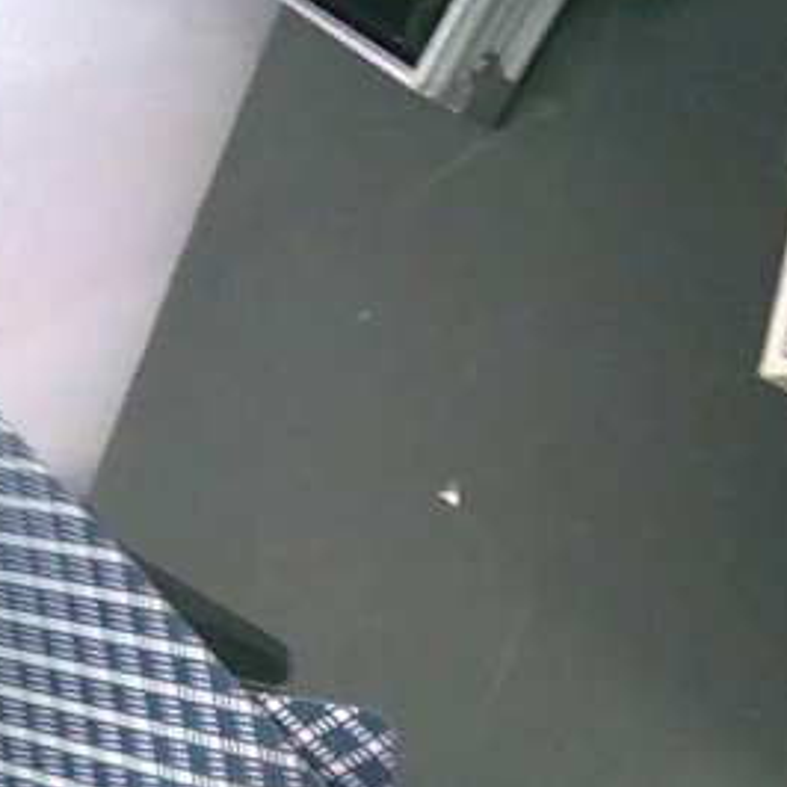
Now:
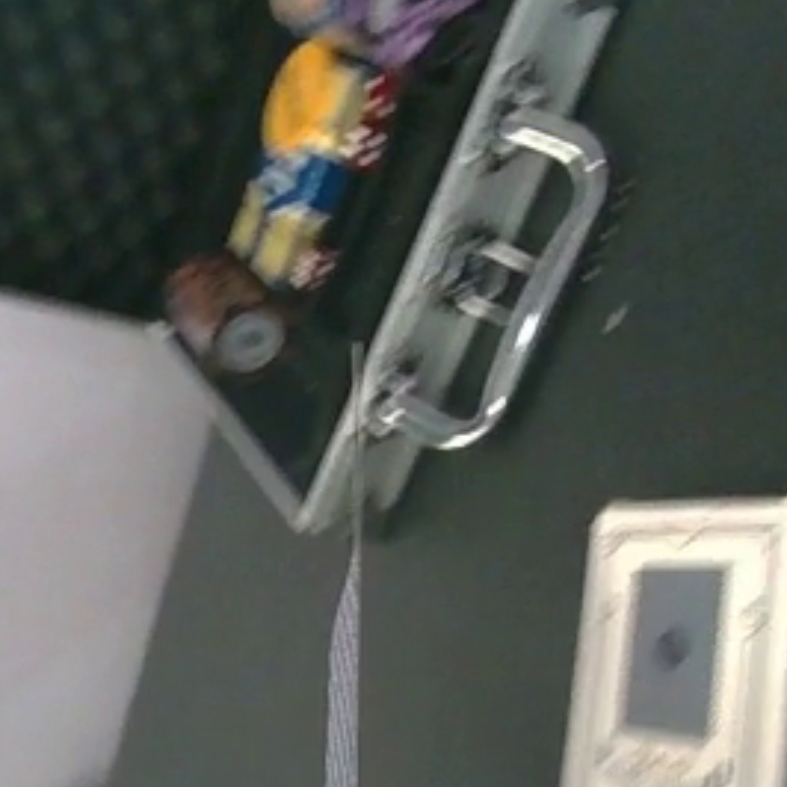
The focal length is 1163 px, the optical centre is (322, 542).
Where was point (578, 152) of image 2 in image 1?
out of view
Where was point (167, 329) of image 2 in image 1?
out of view
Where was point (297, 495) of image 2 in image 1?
[404, 62]
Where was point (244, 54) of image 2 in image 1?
out of view
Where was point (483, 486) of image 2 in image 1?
[645, 37]
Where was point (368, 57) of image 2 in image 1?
out of view
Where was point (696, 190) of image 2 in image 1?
out of view
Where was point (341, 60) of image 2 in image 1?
out of view
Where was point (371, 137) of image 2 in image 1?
out of view
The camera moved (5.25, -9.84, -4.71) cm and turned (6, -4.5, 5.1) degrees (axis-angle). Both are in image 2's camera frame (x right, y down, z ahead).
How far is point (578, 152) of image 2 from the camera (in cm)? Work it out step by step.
Match in image 1: out of view, so can't triangulate
Depth ≈ 33.7 cm
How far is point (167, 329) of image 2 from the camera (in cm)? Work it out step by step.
Match in image 1: out of view, so can't triangulate
Depth ≈ 56.6 cm
